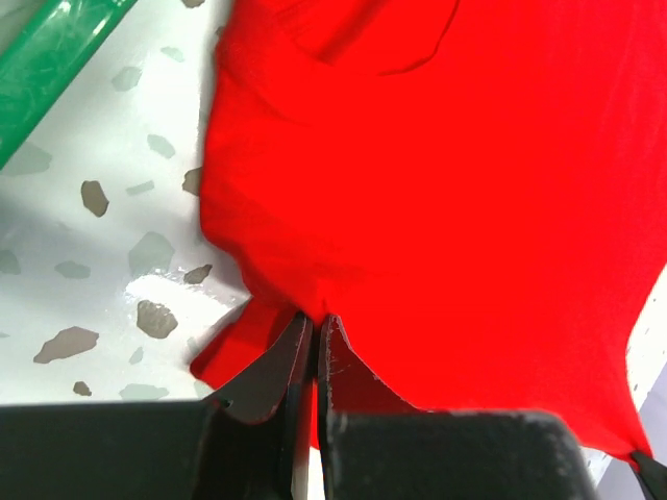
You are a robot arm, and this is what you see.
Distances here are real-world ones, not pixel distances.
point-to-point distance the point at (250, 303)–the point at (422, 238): 10.9 centimetres
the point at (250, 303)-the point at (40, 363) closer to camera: the point at (40, 363)
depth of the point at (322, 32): 18.2 centimetres
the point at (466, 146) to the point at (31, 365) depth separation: 9.0 centimetres
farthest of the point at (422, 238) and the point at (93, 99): the point at (422, 238)
